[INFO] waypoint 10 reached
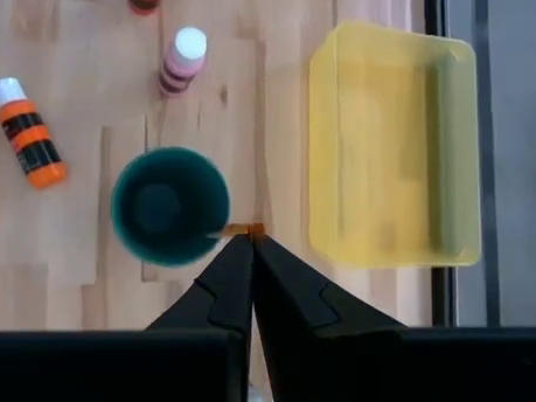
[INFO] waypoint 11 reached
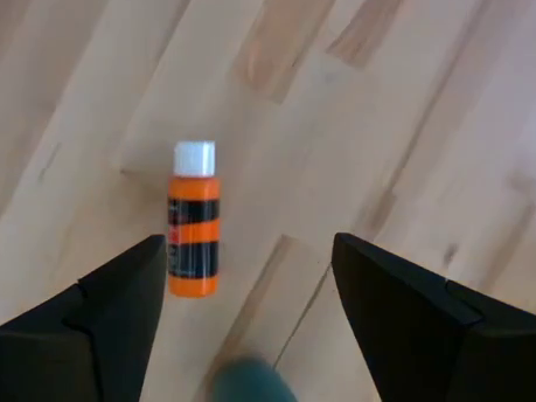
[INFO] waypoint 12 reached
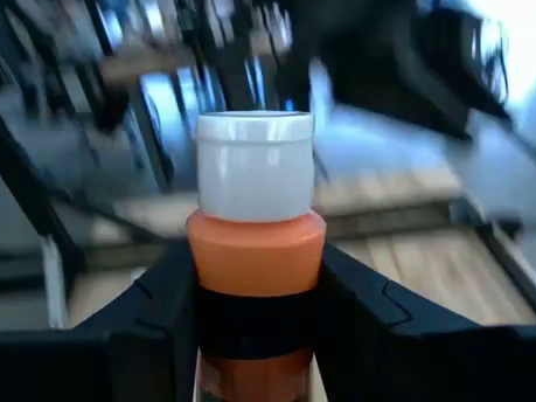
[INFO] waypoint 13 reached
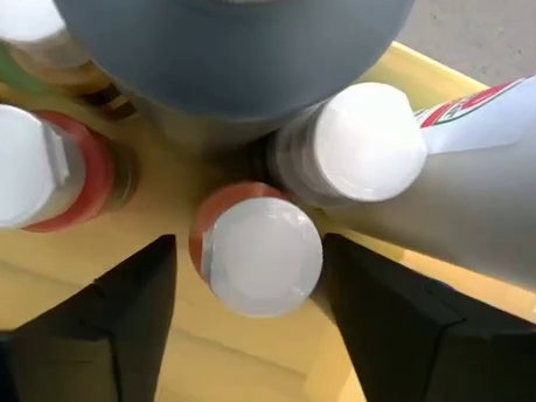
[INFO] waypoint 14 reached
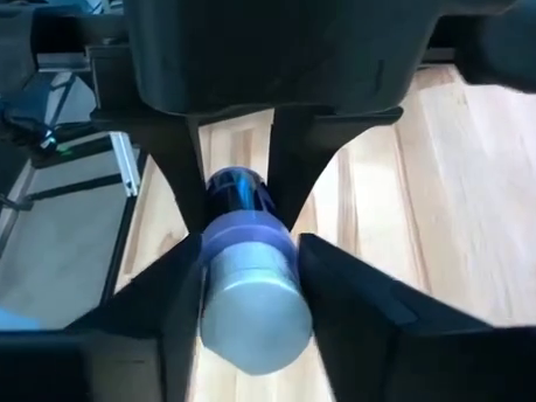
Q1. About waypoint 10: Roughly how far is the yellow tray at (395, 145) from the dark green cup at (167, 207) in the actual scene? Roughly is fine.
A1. ~30 cm.

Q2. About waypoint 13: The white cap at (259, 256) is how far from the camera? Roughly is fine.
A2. ~8 cm.

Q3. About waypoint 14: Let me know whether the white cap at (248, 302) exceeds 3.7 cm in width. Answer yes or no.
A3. No.

